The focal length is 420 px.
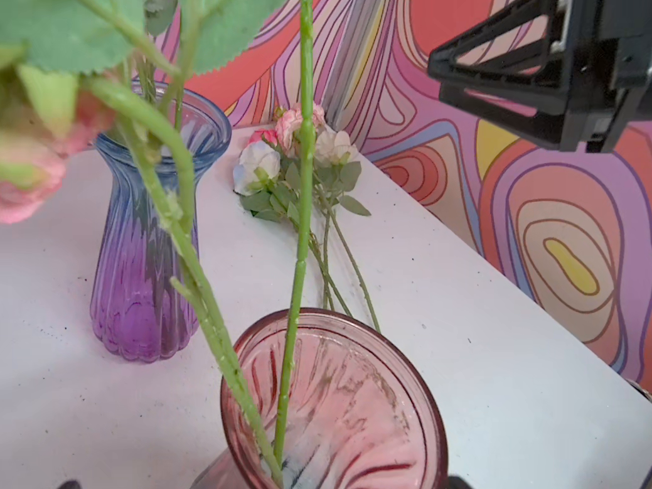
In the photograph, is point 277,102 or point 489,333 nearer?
point 489,333

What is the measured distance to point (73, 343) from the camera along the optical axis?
0.367 metres

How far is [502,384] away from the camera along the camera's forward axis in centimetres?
53.2

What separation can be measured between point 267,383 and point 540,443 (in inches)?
16.19

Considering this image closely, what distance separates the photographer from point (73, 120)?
7.1 centimetres

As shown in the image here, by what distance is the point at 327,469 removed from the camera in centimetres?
20.7

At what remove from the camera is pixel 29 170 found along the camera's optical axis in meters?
0.068

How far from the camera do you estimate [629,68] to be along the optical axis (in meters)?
0.214

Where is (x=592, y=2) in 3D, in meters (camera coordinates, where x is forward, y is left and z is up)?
(0.230, -0.122, 0.107)

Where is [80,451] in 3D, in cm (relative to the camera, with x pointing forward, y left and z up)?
(30.8, 20.2, -15.8)

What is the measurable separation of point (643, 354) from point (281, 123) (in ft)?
1.985

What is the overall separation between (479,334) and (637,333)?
23.8 cm

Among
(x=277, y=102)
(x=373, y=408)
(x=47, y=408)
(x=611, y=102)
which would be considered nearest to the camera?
(x=373, y=408)

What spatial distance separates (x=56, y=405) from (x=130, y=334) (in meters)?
0.084

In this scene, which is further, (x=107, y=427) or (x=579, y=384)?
(x=579, y=384)

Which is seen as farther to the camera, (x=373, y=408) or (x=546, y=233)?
(x=546, y=233)

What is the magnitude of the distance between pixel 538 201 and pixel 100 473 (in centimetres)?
67.6

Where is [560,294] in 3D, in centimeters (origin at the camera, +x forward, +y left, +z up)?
(71.3, -34.8, -7.5)

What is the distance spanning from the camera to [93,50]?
0.223 feet

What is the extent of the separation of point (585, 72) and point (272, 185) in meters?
0.423

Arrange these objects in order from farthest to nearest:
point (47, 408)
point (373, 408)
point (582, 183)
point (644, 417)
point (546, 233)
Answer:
point (546, 233) → point (582, 183) → point (644, 417) → point (47, 408) → point (373, 408)

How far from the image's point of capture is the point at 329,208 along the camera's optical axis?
637 mm

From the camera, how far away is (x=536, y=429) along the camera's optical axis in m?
0.502
